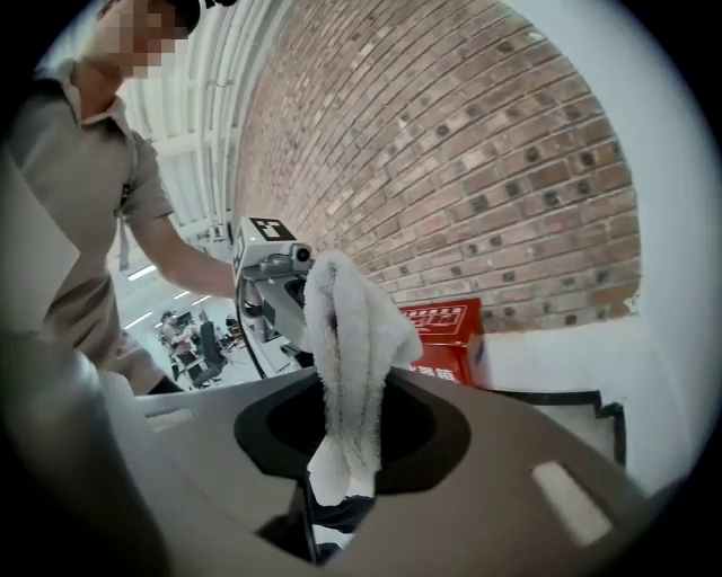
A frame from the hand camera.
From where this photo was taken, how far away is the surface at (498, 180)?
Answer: approximately 34.0cm
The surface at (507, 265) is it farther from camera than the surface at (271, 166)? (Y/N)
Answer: N
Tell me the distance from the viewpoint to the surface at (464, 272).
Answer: approximately 52.3cm
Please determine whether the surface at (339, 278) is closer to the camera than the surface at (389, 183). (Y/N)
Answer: Y
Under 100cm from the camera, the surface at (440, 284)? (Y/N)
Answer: Y
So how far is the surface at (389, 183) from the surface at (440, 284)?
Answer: approximately 42.1cm
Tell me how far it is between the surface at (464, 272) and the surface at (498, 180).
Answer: approximately 30.0cm
